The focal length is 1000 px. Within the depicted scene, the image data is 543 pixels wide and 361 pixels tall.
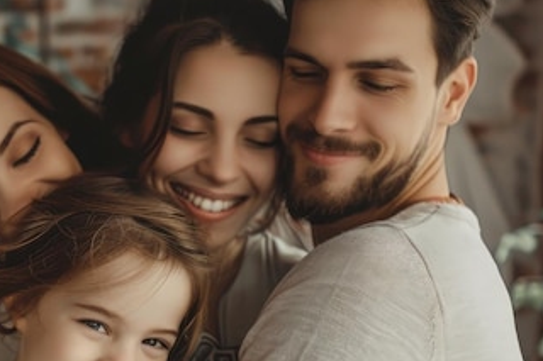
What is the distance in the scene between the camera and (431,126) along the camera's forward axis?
4.47 feet

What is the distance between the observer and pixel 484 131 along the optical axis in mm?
3933

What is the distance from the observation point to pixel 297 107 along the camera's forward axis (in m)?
1.40

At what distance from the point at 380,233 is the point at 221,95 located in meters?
0.39

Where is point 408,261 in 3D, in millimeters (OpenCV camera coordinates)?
(151, 91, 1121)

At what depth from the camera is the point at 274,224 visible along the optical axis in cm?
179

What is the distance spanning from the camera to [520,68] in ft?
12.6

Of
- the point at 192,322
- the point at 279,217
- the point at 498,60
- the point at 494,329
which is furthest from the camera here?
the point at 498,60

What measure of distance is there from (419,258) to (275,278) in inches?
18.3

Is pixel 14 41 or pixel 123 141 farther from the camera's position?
pixel 14 41

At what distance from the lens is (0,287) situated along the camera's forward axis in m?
1.38

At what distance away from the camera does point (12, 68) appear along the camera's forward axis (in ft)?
5.07

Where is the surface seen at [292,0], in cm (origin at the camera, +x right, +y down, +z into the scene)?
(3, -25, 144)

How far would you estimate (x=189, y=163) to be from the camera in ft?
4.85

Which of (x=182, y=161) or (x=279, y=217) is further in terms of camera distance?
(x=279, y=217)

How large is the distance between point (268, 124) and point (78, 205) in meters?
0.31

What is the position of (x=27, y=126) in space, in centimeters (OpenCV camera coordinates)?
(-36, -8, 146)

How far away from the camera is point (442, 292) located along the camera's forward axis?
1.11 meters

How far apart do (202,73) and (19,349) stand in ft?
1.61

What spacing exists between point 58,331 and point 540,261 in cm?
266

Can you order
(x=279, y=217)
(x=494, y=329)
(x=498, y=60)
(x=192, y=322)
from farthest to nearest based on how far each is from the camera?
(x=498, y=60) → (x=279, y=217) → (x=192, y=322) → (x=494, y=329)

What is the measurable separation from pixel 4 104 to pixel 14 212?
0.17 m

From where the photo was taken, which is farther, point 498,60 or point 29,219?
point 498,60
